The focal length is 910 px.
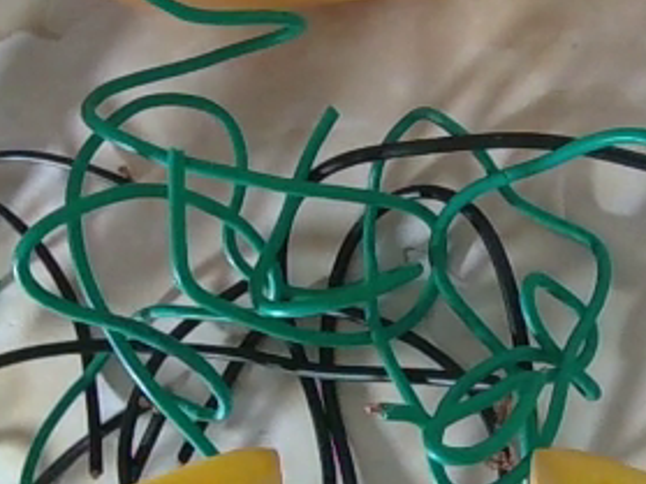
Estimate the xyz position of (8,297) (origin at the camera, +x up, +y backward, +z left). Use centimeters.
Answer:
(-1.5, -26.5, 8.7)

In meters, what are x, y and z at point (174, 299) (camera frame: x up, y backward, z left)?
(-0.014, -0.237, 0.037)

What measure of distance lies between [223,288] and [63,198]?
61 mm

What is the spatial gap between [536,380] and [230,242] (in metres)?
0.081

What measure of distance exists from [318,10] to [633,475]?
16.7 centimetres

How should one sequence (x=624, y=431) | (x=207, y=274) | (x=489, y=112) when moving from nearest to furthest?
(x=624, y=431) < (x=489, y=112) < (x=207, y=274)

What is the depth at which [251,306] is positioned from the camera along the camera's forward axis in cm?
22.2

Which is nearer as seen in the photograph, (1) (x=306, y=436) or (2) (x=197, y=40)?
(1) (x=306, y=436)

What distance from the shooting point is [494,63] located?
20.2cm

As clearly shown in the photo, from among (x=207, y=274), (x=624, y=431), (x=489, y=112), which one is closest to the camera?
(x=624, y=431)

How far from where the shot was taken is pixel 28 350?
254mm

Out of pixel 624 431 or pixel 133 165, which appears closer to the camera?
pixel 624 431

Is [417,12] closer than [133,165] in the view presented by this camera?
Yes

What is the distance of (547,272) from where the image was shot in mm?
191

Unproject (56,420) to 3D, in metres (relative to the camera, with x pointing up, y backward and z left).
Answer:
(-0.046, -0.248, 0.069)

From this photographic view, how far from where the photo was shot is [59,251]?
10.14 inches

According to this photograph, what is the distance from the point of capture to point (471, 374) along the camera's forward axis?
18.2 cm

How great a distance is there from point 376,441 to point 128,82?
0.116 metres

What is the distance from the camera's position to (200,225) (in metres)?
0.237

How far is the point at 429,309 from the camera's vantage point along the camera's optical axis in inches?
7.95

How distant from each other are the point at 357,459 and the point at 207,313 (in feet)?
0.158

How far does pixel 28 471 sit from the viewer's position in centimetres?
24.8

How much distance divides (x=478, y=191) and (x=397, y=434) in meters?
0.057
